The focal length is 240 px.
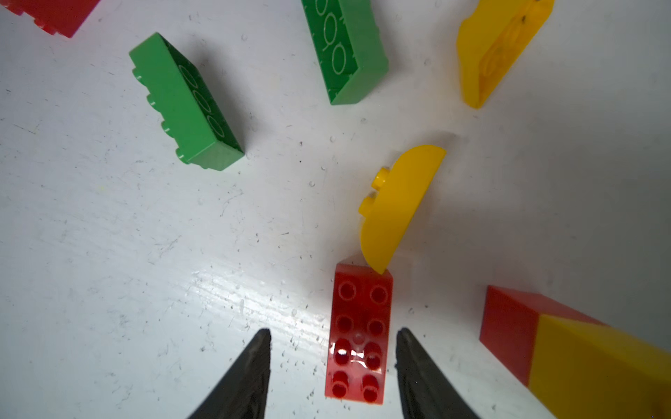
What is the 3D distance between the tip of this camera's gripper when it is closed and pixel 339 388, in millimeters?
44

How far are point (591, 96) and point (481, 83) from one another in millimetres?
77

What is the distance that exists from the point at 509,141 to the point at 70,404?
0.322 meters

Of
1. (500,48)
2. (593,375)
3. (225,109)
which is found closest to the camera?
(593,375)

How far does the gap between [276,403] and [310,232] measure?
0.103m

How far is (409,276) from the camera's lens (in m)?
0.143

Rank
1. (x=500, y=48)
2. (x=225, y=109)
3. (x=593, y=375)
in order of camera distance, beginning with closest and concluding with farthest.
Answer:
1. (x=593, y=375)
2. (x=500, y=48)
3. (x=225, y=109)

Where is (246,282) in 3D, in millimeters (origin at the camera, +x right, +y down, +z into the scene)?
(-55, 45, 149)

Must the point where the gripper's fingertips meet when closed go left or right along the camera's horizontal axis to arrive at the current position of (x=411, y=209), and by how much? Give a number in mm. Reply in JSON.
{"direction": "right", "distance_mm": 36}

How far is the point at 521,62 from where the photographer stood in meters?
0.139

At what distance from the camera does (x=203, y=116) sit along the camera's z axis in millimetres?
121

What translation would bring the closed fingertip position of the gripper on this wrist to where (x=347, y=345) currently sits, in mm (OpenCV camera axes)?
(6, 14, 22)

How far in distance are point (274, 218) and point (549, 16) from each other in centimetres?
18.7

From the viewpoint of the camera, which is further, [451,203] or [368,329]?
[451,203]

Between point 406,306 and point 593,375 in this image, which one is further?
point 406,306

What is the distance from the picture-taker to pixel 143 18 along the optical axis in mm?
155

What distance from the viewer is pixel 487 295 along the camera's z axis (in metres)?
0.139

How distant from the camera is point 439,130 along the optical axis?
0.142m

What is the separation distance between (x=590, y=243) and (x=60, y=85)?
348 millimetres

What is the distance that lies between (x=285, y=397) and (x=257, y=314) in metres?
0.051

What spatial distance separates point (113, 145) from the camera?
15.6cm

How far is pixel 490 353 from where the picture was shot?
0.140 m

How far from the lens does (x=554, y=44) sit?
13.8 cm

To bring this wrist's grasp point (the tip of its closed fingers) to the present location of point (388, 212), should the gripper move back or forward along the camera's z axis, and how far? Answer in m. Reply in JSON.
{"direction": "forward", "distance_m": 0.018}

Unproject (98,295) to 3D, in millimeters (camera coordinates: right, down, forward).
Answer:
(-156, 55, 156)

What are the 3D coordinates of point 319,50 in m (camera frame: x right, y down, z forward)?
(-0.008, -0.084, 0.135)

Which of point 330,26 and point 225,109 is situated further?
point 225,109
